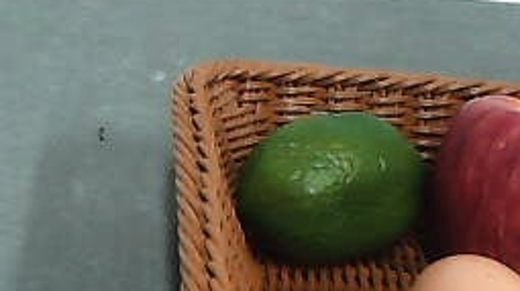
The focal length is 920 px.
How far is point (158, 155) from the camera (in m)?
0.463
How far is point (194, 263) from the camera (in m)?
0.271
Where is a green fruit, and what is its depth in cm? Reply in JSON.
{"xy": [329, 188], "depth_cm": 33.7}
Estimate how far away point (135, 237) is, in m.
0.396
